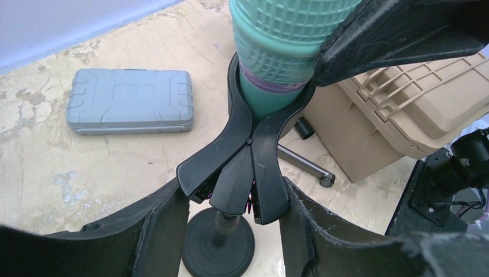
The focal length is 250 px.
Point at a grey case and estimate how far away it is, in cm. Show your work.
Position in the image: (130, 110)
Opposite edges: (68, 101), (192, 101)
Apparent size = 192 - 68 = 124 px
Real size ≈ 19.5 cm
Distance = focal length * real size / apparent size = 250 * 19.5 / 124 = 39.3 cm
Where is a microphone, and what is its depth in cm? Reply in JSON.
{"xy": [277, 52], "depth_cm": 8.2}
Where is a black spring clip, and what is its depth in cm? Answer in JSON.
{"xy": [244, 145], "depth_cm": 11.5}
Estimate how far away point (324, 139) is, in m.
0.491
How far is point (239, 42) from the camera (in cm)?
9.4
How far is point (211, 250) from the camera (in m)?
0.352
